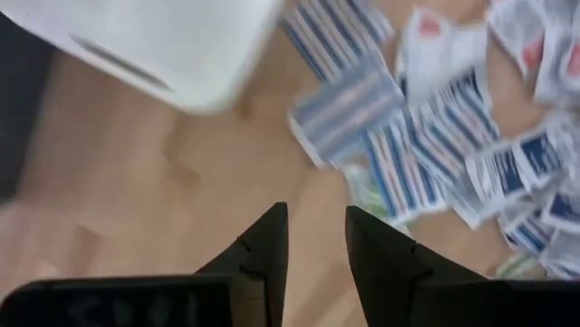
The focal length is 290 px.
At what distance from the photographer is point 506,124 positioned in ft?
0.768

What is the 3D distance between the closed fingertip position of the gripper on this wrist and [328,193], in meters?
0.146

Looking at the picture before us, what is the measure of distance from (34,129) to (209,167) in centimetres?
15.1

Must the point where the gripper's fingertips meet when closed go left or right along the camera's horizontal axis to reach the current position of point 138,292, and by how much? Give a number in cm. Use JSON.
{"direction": "left", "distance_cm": 2.9}

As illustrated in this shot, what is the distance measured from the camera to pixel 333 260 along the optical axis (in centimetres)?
27.0

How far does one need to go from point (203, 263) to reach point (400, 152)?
0.203 m

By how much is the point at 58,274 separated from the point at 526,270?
0.440m

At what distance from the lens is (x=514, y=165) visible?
0.236m

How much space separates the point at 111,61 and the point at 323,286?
0.244 metres

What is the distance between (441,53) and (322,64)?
3.52 inches

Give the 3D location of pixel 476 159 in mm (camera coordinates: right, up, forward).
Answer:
(148, 6, 235)

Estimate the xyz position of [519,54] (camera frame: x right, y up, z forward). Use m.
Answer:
(0.171, 0.085, 0.219)

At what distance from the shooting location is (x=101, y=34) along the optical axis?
0.204m

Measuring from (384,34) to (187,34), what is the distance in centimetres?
15.0

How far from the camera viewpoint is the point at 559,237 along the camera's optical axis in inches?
9.68

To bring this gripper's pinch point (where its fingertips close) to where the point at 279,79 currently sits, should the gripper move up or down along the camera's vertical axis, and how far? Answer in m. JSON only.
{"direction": "up", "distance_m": 0.087}

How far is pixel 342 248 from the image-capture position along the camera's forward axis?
267 millimetres

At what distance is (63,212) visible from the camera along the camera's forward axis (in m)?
0.264

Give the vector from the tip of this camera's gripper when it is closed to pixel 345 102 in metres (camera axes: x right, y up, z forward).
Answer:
(0.032, 0.069, 0.121)

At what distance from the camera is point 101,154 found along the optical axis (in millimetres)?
251

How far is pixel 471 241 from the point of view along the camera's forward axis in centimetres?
26.1

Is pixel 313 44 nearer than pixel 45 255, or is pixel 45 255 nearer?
pixel 313 44

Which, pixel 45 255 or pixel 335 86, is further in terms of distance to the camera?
pixel 45 255

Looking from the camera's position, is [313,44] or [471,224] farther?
[471,224]

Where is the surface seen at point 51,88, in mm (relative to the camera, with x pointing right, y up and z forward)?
(-197, 63, 237)
